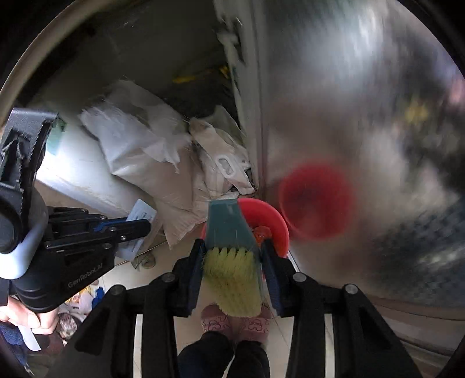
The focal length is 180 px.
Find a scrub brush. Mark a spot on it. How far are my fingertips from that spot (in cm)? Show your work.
Where the fingertips would meet: at (235, 247), depth ≈ 12.9 cm
Scrub brush: at (231, 260), depth ≈ 9.9 cm
Forward = object depth − fingertip depth = 9.9 − 12.9 = -3.0 cm
Right of the fingertips ≈ -0.3 cm
Down from the fingertips ≈ 0.0 cm
Straight-line distance = √(forward² + right² + down²) = √((-3.0)² + (-0.3)² + 0.0²) = 3.0 cm
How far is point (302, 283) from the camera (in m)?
0.069
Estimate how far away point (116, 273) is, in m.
0.684
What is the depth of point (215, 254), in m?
0.104
